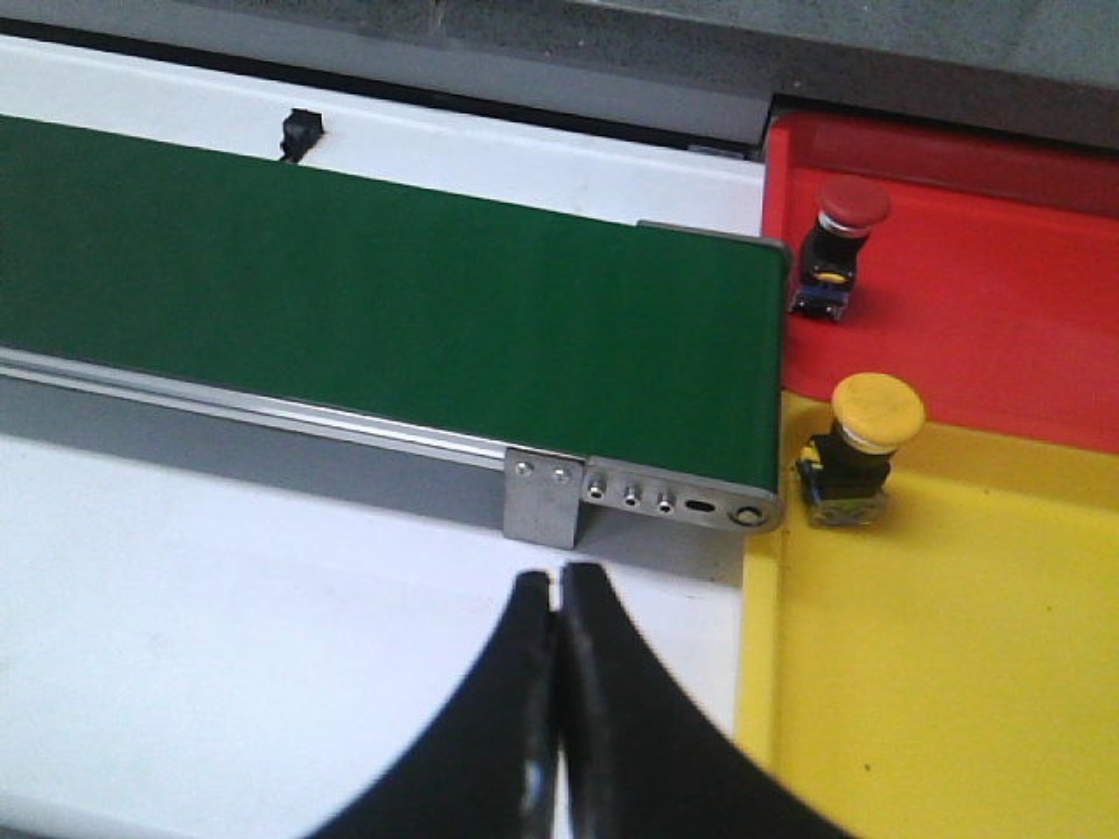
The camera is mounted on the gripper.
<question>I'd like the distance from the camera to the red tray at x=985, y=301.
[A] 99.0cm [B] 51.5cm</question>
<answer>B</answer>
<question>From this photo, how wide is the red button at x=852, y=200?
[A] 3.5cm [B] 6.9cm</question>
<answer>A</answer>
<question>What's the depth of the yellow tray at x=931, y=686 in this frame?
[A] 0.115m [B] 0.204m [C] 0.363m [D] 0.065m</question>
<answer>C</answer>
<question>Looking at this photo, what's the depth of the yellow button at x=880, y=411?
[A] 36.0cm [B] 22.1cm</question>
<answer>A</answer>
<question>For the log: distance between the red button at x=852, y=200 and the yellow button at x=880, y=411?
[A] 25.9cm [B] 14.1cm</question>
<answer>B</answer>
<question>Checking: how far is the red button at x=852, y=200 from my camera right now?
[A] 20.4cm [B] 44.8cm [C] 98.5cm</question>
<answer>B</answer>
